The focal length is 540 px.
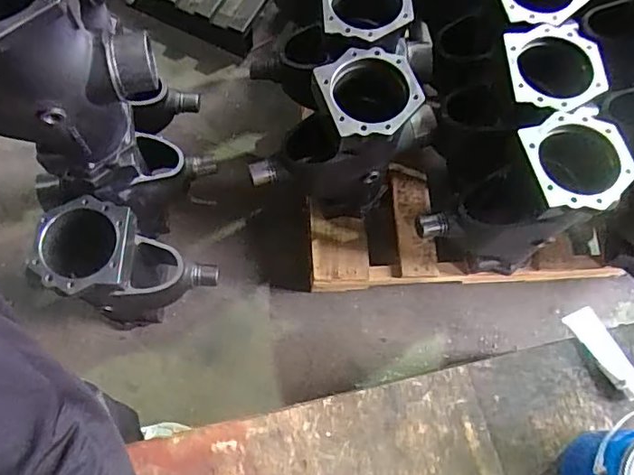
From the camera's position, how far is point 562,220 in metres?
1.005

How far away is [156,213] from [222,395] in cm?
49.5

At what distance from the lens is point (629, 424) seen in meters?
0.791

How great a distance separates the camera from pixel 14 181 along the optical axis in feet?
5.086

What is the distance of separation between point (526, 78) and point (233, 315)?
875 mm

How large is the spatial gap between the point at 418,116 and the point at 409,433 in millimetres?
633

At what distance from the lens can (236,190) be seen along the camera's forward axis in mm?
1525

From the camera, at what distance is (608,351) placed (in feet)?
2.898

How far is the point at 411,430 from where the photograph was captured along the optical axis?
33.38 inches

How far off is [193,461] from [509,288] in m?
0.942

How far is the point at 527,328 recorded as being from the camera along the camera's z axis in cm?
139.1

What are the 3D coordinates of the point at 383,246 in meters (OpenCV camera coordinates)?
(0.186, 0.027, 1.547)

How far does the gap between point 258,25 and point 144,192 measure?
2.134 feet

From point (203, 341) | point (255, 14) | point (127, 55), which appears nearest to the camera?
point (127, 55)

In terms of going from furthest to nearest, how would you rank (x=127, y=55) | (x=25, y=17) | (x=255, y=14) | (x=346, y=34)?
1. (x=255, y=14)
2. (x=346, y=34)
3. (x=127, y=55)
4. (x=25, y=17)

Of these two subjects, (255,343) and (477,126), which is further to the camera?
(255,343)

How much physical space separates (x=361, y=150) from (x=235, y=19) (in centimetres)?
81.5

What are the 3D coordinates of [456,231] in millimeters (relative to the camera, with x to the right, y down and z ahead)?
(276, -12, 1093)

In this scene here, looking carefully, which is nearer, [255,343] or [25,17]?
[25,17]

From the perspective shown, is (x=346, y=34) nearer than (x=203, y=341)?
Yes

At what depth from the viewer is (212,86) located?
5.510ft

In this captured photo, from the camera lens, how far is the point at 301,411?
852 mm

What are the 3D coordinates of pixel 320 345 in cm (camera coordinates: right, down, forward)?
(0.8, 27.7, 138.3)
